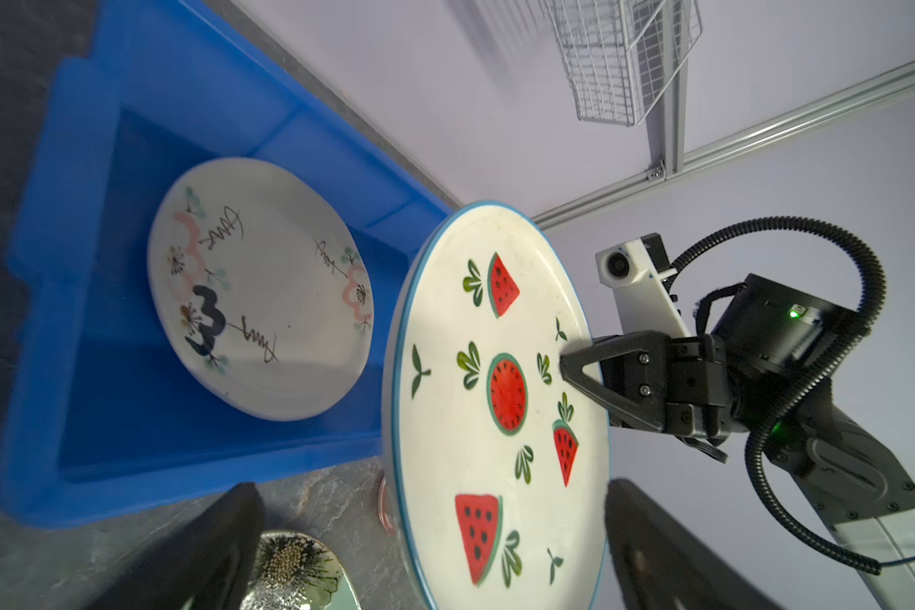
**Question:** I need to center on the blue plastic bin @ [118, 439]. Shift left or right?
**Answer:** Left.

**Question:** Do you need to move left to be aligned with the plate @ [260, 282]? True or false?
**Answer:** True.

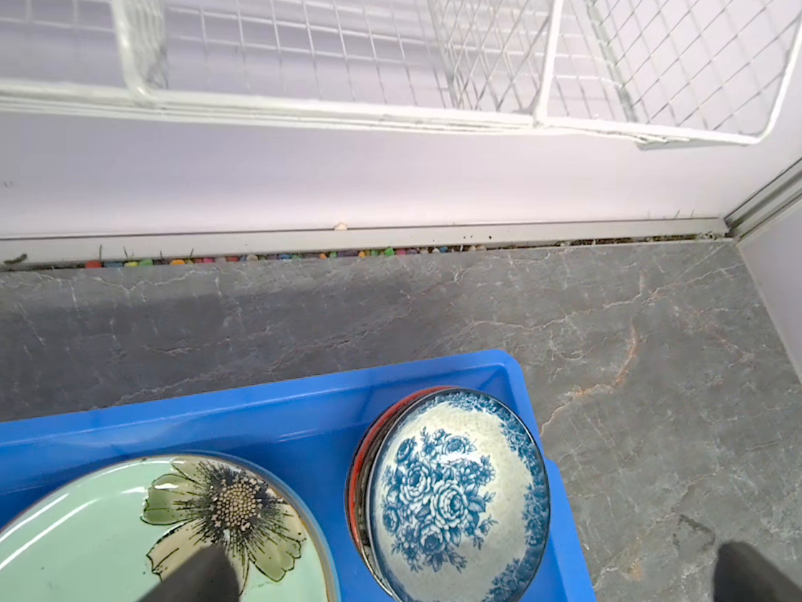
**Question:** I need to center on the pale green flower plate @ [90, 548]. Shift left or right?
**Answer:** Left.

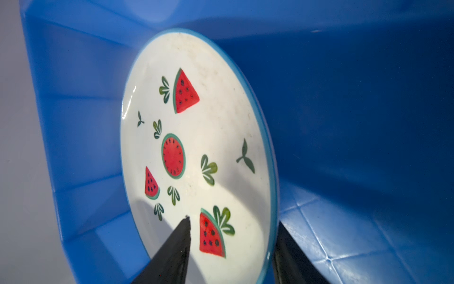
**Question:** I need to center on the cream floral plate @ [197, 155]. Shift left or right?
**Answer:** Left.

